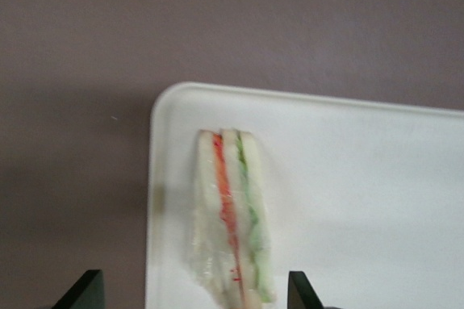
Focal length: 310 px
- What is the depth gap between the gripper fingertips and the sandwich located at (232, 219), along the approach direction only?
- around 7.4 centimeters
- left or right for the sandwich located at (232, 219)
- right
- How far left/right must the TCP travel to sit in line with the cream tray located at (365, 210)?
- 15.2 centimeters right
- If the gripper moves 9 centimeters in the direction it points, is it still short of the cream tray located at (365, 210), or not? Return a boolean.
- true
